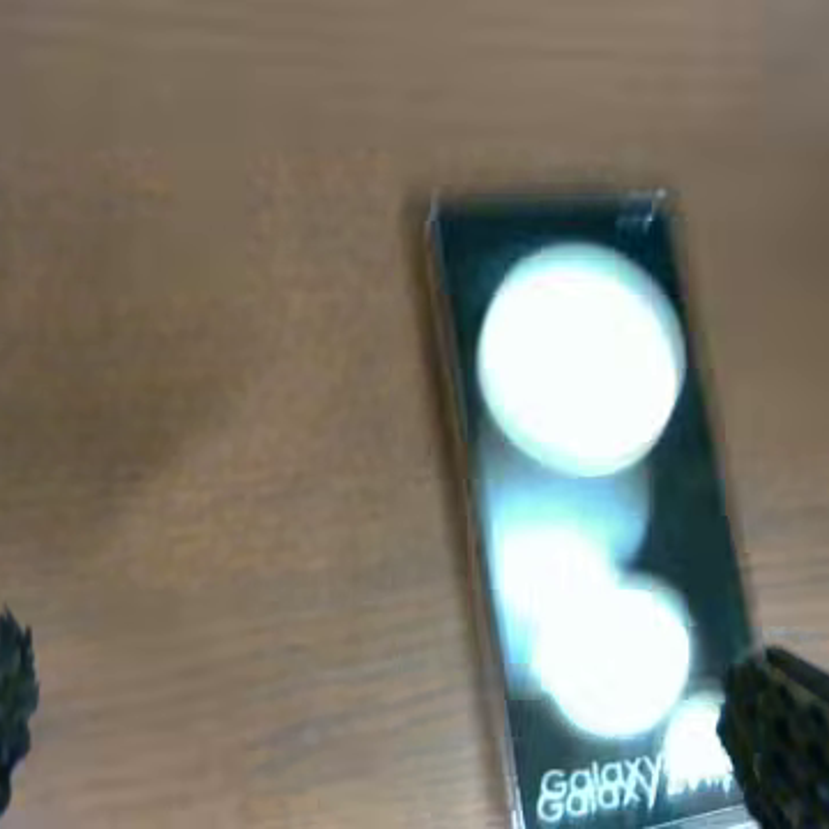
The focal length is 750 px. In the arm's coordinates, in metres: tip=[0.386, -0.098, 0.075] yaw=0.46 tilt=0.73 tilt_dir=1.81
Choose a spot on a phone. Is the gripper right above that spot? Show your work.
Phone: pixel (615, 632)
Where the gripper would land: (323, 647)
Error right in the image: about 0.072 m
Error up in the image: about 0.003 m
Image right, in the arm's axes = (cos(yaw), sin(yaw)) = (cos(0.46), sin(0.46)) = (0.896, 0.444)
Image up, in the arm's axes = (-sin(yaw), cos(yaw)) = (-0.444, 0.896)
Move = error right * image right + error up * image up = 0.072 * (0.896, 0.444) + 0.003 * (-0.444, 0.896) = (0.063, 0.035) m
New position = tip + move = (0.386, -0.098) + (0.063, 0.035) = (0.449, -0.063) m
Distance to move = sqrt(0.063^2 + 0.035^2) = 0.072 m
Lined up (within 0.02 m)? 0.072 >= 0.02, so no
